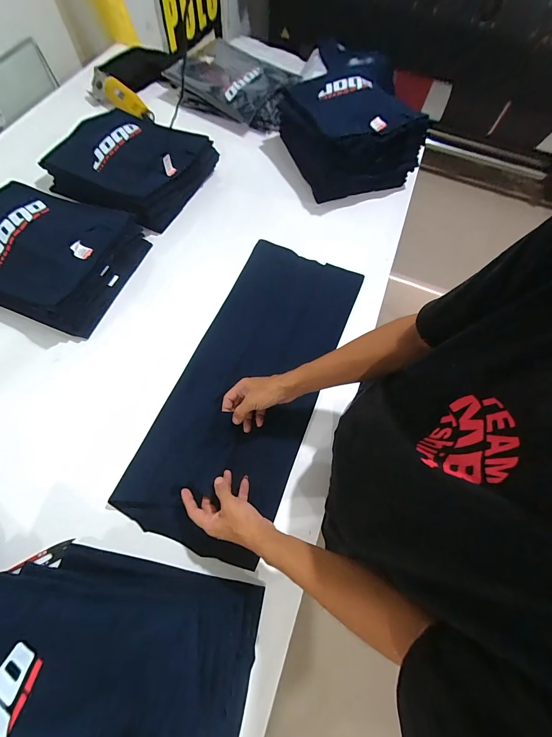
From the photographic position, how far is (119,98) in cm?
96.6

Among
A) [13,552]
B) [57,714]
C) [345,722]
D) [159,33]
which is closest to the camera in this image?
[57,714]

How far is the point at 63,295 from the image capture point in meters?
0.656

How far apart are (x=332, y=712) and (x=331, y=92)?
80.30 inches

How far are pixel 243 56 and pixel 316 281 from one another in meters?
0.933

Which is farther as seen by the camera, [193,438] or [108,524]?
[193,438]

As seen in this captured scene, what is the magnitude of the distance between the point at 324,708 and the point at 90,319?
1.561 m

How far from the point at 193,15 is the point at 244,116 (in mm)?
1442

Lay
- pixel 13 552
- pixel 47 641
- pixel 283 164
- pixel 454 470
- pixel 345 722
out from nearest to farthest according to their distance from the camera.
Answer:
pixel 454 470 < pixel 47 641 < pixel 13 552 < pixel 283 164 < pixel 345 722

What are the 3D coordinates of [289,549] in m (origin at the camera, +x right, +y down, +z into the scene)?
(0.018, 0.250, 0.424)

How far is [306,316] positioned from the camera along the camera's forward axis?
76.0cm

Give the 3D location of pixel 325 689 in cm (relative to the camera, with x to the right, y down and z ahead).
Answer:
(18.9, 121.8, 116.7)

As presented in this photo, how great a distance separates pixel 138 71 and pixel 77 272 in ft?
2.832

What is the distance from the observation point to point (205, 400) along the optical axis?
67.1cm

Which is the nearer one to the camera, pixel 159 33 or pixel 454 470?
pixel 454 470

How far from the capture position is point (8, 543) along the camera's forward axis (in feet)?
1.653

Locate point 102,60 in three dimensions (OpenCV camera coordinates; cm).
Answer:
(-61.3, -108.5, 108.5)

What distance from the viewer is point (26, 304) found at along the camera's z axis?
2.150ft

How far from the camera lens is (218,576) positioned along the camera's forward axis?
1.697ft

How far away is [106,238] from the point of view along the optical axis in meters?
0.700

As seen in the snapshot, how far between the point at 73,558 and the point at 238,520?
11.03 inches

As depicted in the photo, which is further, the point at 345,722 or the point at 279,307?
the point at 345,722

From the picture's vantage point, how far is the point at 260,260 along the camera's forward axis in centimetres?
77.2
